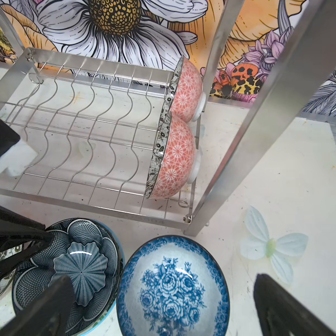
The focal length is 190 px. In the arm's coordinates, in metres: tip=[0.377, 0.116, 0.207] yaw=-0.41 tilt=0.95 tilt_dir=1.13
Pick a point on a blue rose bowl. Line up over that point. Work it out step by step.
Blue rose bowl: pixel (171, 290)
Spot straight below the gripper: (157, 285)
Offset right in the image ≈ 0.018 m
Offset up in the image ≈ -0.006 m
Image right, in the arm's axes = (cos(yaw), sin(yaw)) = (cos(-0.41), sin(-0.41)) = (0.917, -0.399)
Image up, in the arm's axes = (-sin(yaw), cos(yaw)) = (0.399, 0.917)
Move = offset right × image right + offset up × image up = 0.018 × (0.917, -0.399) + (-0.006) × (0.399, 0.917) = (0.014, -0.013) m
New position = tip + move = (0.377, 0.116) + (0.014, -0.013) = (0.391, 0.103) m
Length of the move = √(0.014² + (-0.013)²) = 0.019 m
Lined up already (within 0.02 m)? 0.019 < 0.02, so yes
